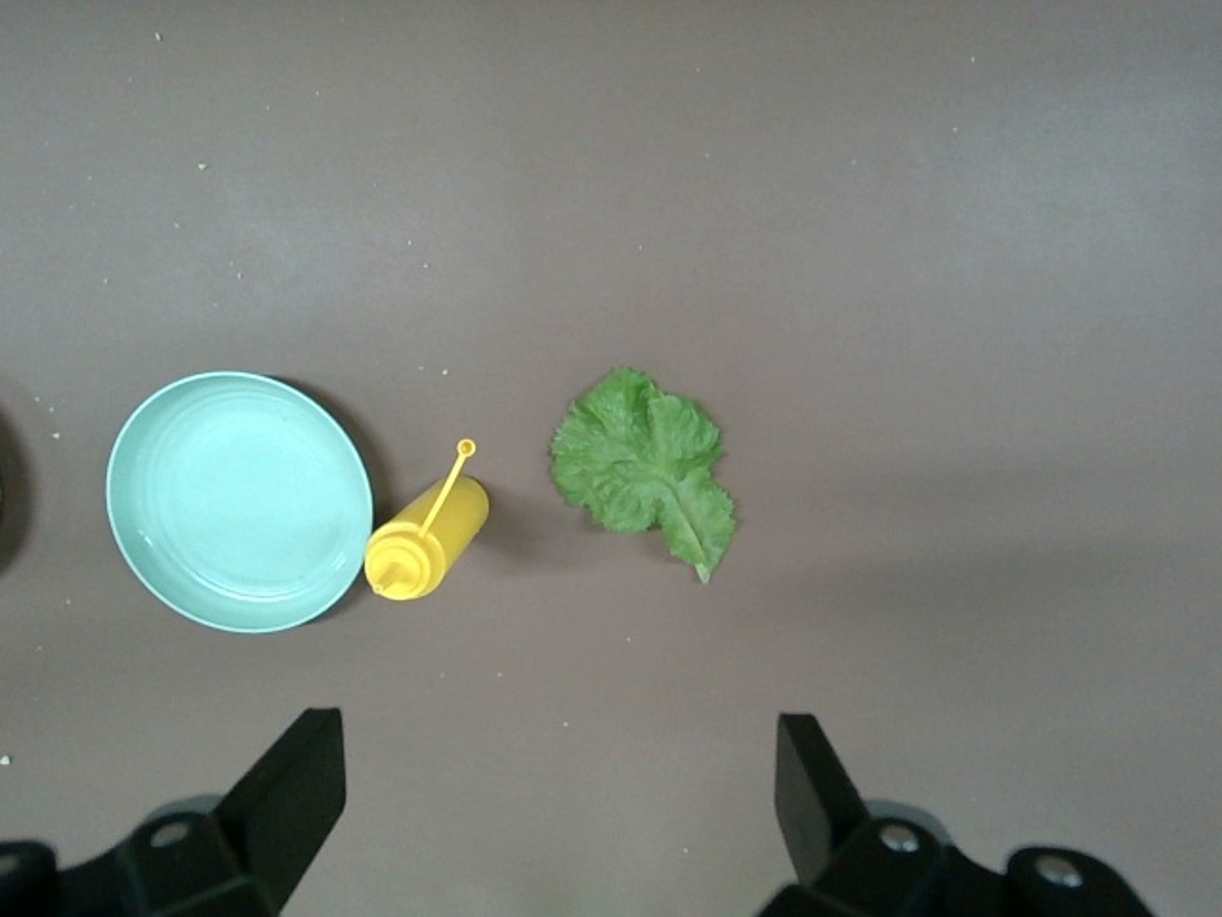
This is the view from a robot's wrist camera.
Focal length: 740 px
### Which direction should a lid resting on the lettuce leaf be shifted in the image to cover the yellow squeeze bottle at pixel 417,545 instead, left or right?
Left.

### If the yellow squeeze bottle at pixel 417,545 were pushed toward the left edge of the photo, would it get horizontally farther from the lettuce leaf?
Yes.

